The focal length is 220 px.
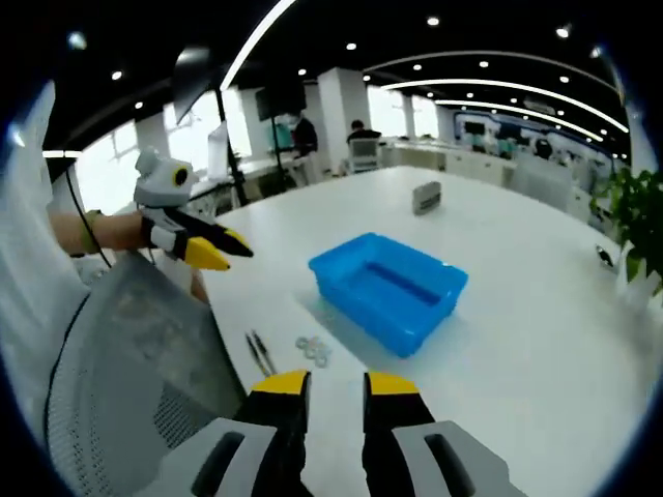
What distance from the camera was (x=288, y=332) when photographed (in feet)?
0.830

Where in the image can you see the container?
(399, 322)

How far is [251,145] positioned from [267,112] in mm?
2384

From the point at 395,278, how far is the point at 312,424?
0.224m

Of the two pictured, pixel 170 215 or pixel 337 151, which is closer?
pixel 170 215

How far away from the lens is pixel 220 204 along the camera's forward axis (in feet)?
6.365

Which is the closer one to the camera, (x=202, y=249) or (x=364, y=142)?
(x=202, y=249)

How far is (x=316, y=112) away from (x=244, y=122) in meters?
1.520

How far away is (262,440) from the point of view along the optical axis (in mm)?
45

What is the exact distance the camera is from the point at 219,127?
0.682 m

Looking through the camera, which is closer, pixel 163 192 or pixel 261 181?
pixel 163 192

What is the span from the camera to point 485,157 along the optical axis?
1869mm

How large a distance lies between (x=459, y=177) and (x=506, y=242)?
0.698 meters

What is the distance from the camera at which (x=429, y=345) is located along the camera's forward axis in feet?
0.706

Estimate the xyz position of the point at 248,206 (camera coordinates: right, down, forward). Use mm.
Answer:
(-317, -215, 747)

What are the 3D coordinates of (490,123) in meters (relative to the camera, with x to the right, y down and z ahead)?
(3.623, -3.282, 3.319)

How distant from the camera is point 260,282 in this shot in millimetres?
346

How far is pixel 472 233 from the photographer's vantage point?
415mm
